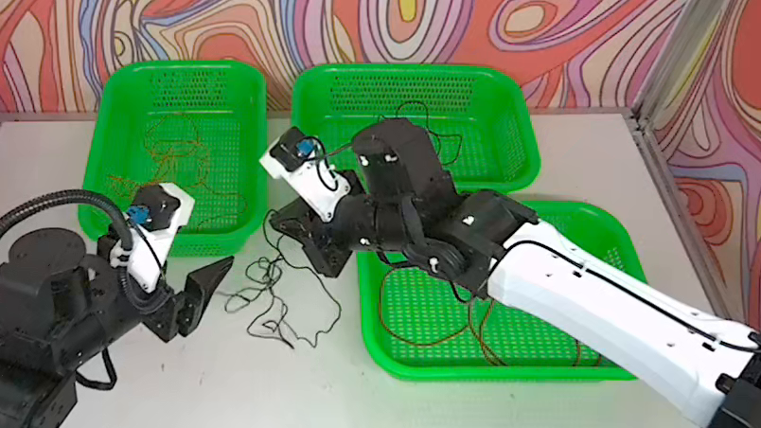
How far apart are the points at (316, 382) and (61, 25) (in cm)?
69.8
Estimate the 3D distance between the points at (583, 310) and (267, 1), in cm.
76.0
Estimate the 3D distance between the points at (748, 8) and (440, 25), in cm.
45.0
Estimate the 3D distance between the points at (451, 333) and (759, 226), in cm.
47.9
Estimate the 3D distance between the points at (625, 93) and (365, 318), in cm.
73.9
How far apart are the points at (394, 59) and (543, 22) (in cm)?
25.2
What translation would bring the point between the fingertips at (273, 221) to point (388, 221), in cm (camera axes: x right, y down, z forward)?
11.0, -0.8, -13.4
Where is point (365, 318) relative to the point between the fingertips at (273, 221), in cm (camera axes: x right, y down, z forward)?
11.5, 12.9, 9.7
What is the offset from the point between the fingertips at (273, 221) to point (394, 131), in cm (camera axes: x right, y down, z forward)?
11.0, -8.9, -16.7
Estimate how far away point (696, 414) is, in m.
0.47
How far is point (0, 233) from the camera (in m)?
0.48
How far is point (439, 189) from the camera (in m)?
0.62
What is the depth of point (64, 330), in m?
0.53
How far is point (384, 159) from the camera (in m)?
0.60
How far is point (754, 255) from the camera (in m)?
1.00
